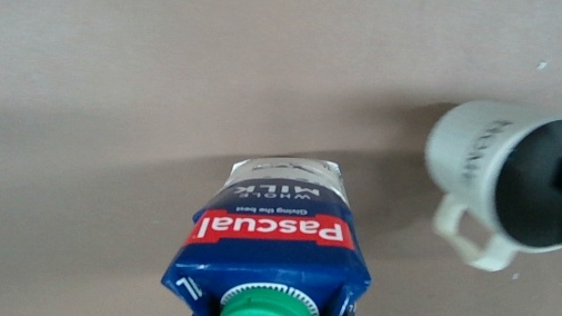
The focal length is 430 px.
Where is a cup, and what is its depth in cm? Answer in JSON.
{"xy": [493, 154], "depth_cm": 24.1}
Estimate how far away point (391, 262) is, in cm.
37.8
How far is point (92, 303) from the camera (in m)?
0.37
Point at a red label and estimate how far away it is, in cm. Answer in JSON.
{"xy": [325, 229], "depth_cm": 15.1}
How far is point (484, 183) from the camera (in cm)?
24.2
